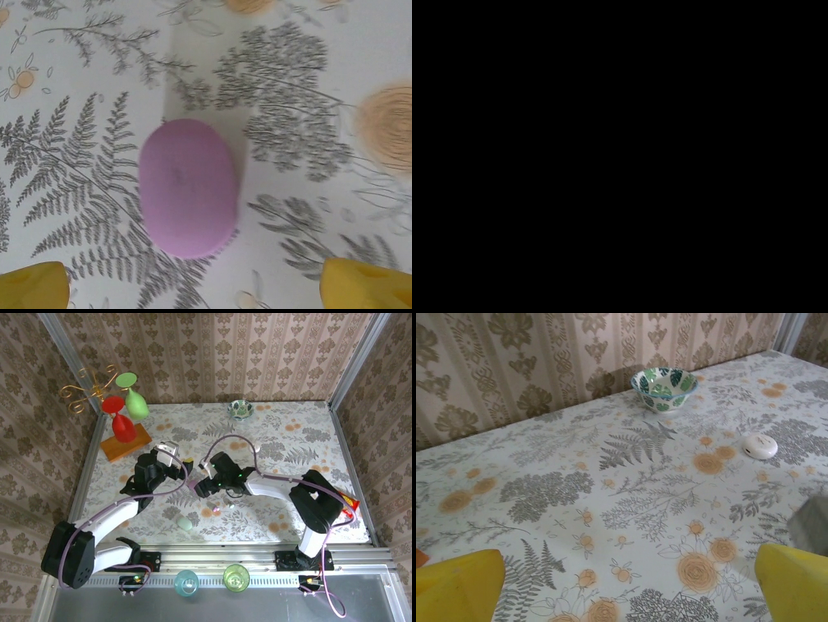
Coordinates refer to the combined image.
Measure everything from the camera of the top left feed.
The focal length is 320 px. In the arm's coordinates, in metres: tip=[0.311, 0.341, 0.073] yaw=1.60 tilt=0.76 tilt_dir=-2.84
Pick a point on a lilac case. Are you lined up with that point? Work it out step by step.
Lilac case: at (188, 187)
Where the gripper would land, going straight down: (223, 266)
Error right in the picture: about -0.009 m
Error up in the picture: about 0.033 m
Picture right, in the arm's axes = (cos(yaw), sin(yaw)) = (cos(1.60), sin(1.60)) = (-0.029, 1.000)
Picture up, in the arm's axes = (-sin(yaw), cos(yaw)) = (-1.000, -0.029)
Move = error right * picture right + error up * picture up = -0.009 * (-0.029, 1.000) + 0.033 * (-1.000, -0.029) = (-0.033, -0.010) m
New position = tip + move = (0.311, 0.341) + (-0.033, -0.010) = (0.278, 0.331) m
Distance to move = sqrt((-0.033)^2 + (-0.010)^2) = 0.034 m
Lined up (within 0.02 m)? 0.034 >= 0.02, so no
